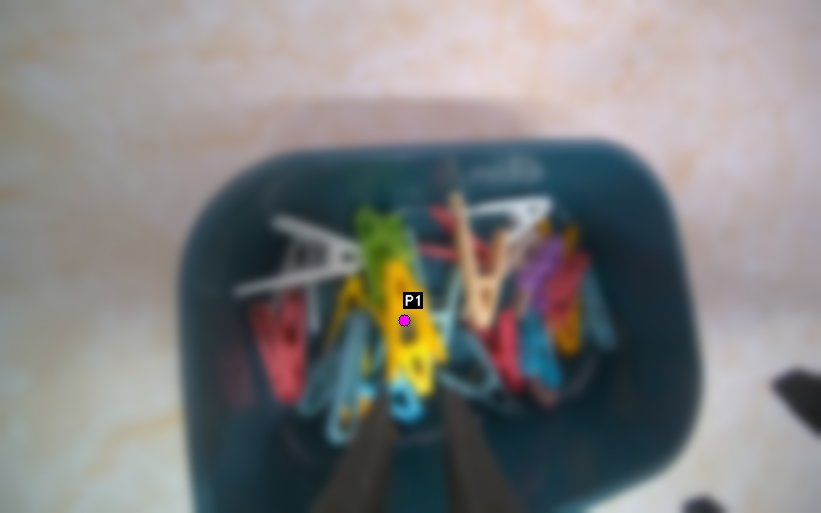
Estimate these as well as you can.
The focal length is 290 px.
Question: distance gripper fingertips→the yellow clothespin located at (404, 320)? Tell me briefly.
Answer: Roughly 6.7 centimeters.

